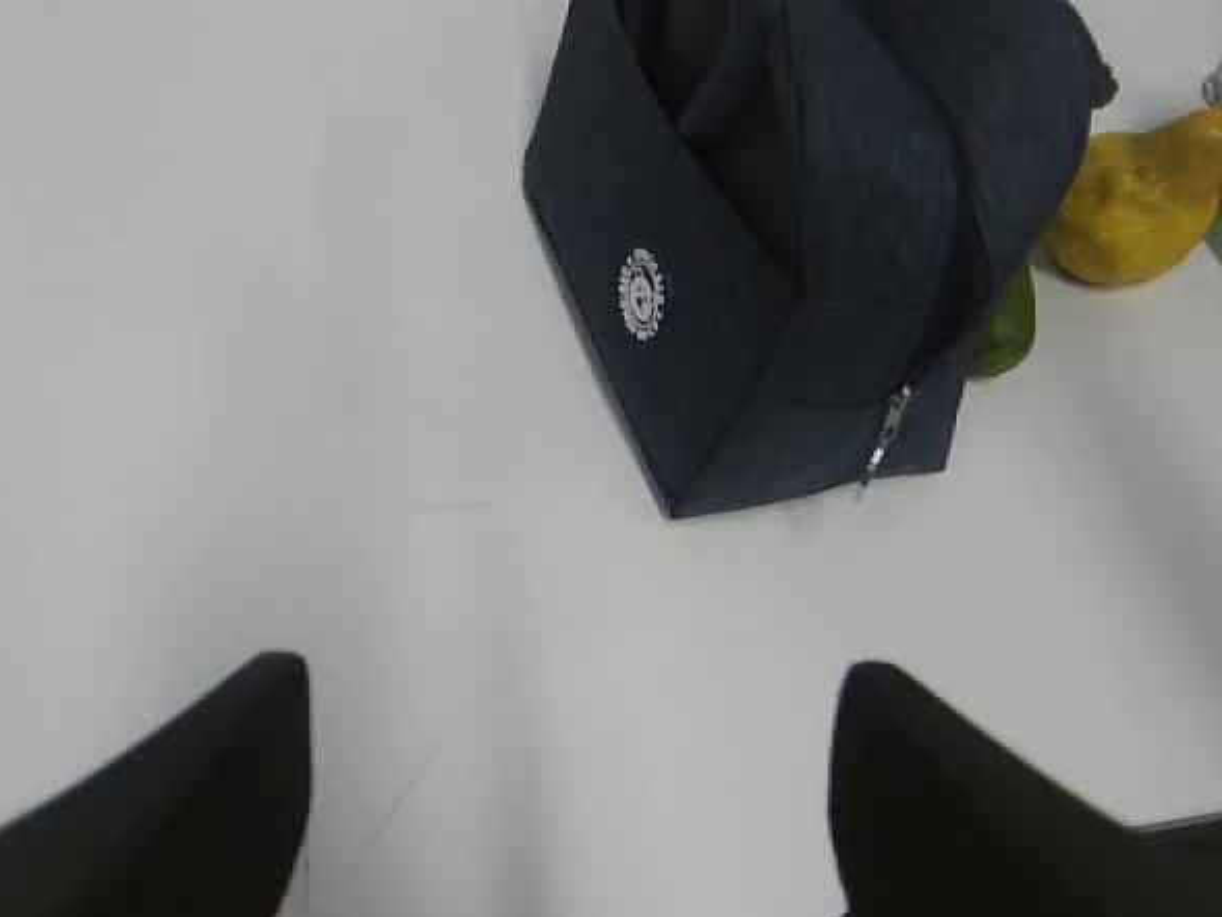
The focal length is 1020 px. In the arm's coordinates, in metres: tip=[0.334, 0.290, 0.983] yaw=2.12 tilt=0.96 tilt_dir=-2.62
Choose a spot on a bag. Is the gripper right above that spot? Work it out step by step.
Bag: at (808, 231)
Where the gripper would land: (554, 908)
Gap right in the picture ≈ 0.044 m
Gap up in the picture ≈ 0.102 m
Picture right, in the arm's axes = (cos(yaw), sin(yaw)) = (cos(2.12), sin(2.12)) = (-0.522, 0.853)
Picture up, in the arm's axes = (-sin(yaw), cos(yaw)) = (-0.853, -0.522)
Move = gap right · picture right + gap up · picture up = 0.044 · (-0.522, 0.853) + 0.102 · (-0.853, -0.522) = (-0.110, -0.016) m
New position = tip + move = (0.334, 0.290) + (-0.110, -0.016) = (0.224, 0.274) m
Length of the move = √((-0.110)² + (-0.016)²) = 0.111 m
Lined up (within 0.02 m)? 0.111 ≥ 0.02, so no
